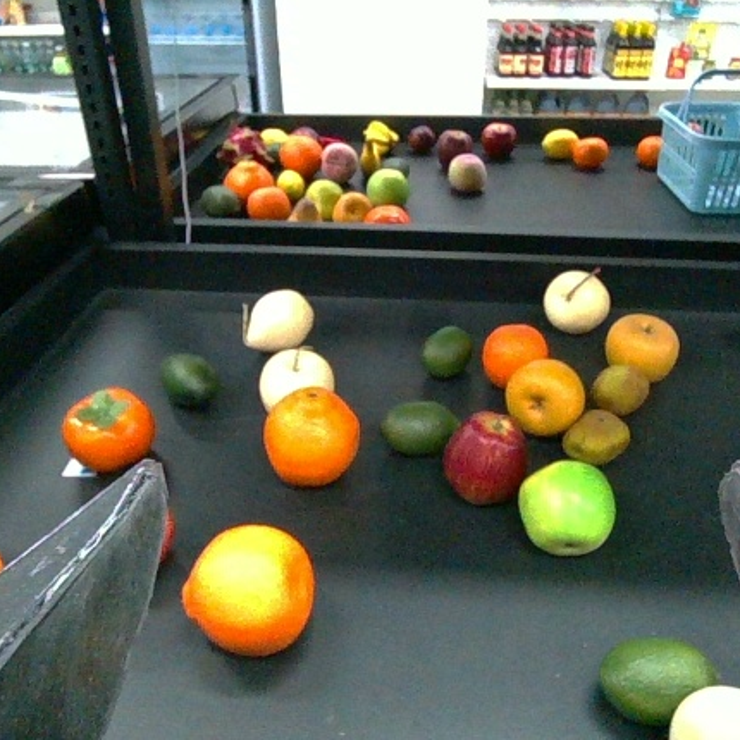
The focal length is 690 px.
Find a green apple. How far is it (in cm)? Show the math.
Position in the image: (567, 508)
Opposite edges: (518, 508), (616, 508)
Size in pixels = 616 − 518 = 98 px
Real size ≈ 8.5 cm
Distance from the camera = focal length × real size / size in pixels = 690 × 8.5 / 98 = 59.8 cm
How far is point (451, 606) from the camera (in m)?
0.574
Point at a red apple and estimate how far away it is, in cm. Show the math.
Position in the image: (486, 456)
Opposite edges: (466, 499), (507, 417)
Size in pixels = √((507 − 466)² + (499 − 417)²) = 92 px
Real size ≈ 8.8 cm
Distance from the camera = focal length × real size / size in pixels = 690 × 8.8 / 92 = 66.0 cm
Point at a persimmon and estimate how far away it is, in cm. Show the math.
Position in the image: (109, 427)
Opposite edges: (73, 454), (146, 405)
Size in pixels = √((146 − 73)² + (454 − 405)²) = 88 px
Real size ≈ 8.4 cm
Distance from the camera = focal length × real size / size in pixels = 690 × 8.4 / 88 = 65.9 cm
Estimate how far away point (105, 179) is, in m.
0.990
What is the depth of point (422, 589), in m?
0.589
